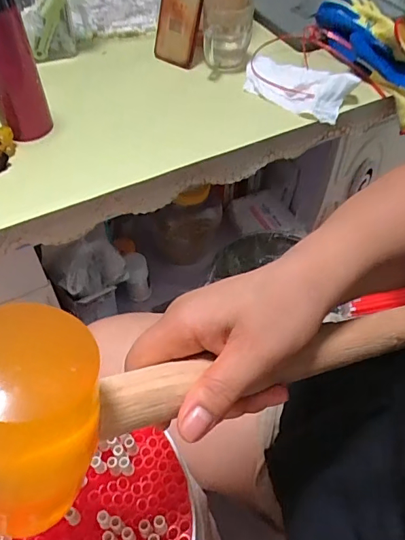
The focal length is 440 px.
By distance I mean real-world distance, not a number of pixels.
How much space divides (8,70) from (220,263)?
1.343ft

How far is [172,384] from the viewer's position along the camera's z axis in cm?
22.7

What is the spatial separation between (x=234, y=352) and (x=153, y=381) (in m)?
0.04

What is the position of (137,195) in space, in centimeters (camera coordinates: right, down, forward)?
(-8.5, -9.7, 57.6)

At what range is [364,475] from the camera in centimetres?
33.9

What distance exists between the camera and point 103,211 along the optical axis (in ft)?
1.86

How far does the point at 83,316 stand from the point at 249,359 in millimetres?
561

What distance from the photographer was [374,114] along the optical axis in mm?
713

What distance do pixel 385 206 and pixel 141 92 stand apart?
0.60 meters

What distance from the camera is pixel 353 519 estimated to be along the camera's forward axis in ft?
1.10

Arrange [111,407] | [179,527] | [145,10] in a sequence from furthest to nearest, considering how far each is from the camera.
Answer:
[145,10]
[179,527]
[111,407]

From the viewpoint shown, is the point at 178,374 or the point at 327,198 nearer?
the point at 178,374

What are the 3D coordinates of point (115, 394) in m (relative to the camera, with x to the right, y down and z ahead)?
(-0.042, 0.061, 0.214)

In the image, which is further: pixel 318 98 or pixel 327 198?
pixel 327 198

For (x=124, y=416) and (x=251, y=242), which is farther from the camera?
(x=251, y=242)

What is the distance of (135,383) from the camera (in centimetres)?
22.1

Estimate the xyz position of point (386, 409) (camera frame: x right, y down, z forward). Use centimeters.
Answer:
(14.2, 10.8, 34.7)

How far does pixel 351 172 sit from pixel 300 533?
0.66 m

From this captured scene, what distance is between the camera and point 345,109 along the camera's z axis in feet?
2.25

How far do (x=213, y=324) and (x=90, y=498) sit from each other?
0.18m

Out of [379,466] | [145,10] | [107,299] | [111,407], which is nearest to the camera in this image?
[111,407]

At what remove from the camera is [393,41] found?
0.74 meters

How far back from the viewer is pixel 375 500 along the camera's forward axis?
1.050 ft
